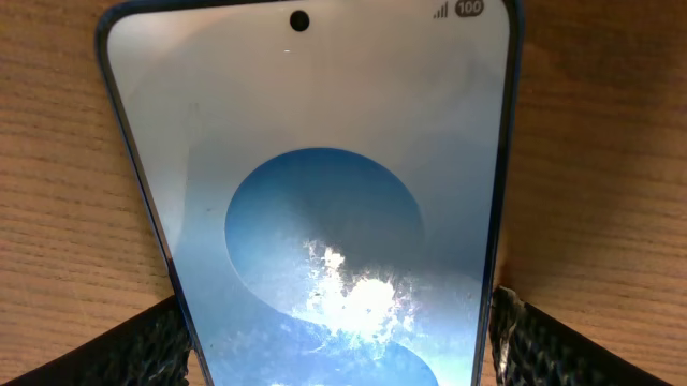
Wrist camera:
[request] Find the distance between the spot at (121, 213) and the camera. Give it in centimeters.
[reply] 8.3 centimeters.
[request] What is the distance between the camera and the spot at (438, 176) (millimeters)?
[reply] That's 75 millimeters.
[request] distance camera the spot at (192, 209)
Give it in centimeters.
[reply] Its depth is about 7.8 centimeters.
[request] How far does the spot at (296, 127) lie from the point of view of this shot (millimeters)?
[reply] Approximately 71 millimeters.
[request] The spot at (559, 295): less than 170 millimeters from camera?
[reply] Yes
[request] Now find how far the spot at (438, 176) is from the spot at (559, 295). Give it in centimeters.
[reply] Around 5.0 centimeters.
